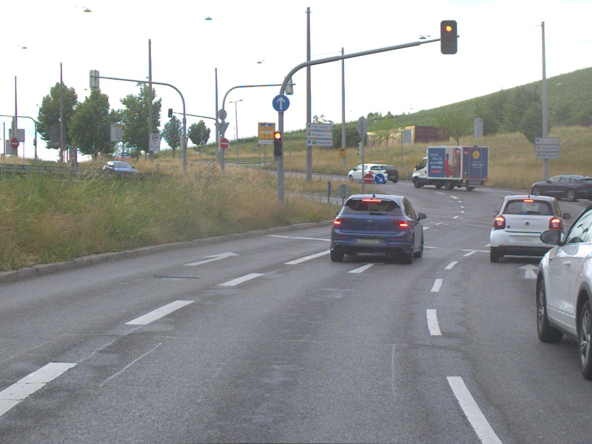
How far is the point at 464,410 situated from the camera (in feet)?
29.5

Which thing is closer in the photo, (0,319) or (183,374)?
(183,374)

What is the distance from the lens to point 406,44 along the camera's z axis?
4069 centimetres

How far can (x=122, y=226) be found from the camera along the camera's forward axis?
2551cm

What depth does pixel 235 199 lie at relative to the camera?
117 ft

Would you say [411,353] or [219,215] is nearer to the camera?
[411,353]

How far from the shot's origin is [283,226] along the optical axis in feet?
128

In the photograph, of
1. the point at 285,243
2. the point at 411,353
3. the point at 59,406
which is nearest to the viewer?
the point at 59,406

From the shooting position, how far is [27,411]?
8489 mm

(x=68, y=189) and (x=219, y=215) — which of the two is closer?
(x=68, y=189)

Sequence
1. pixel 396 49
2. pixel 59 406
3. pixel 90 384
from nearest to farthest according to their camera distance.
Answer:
1. pixel 59 406
2. pixel 90 384
3. pixel 396 49

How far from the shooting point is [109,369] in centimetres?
1042

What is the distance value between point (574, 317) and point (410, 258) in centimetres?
1609

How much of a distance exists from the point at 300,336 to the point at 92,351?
2.42 meters

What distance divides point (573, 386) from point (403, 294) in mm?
8263

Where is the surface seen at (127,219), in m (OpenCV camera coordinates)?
(-3.63, -0.06, 27.30)

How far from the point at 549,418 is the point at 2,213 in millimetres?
13748

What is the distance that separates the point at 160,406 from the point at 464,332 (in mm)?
5667

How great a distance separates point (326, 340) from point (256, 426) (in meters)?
4.57

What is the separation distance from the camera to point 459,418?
8700 mm

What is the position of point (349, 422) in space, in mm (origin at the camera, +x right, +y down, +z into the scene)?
(361, 1336, 8514)

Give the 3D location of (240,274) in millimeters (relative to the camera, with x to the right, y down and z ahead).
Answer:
(-953, 895, 21662)

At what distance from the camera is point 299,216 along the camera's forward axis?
136 ft
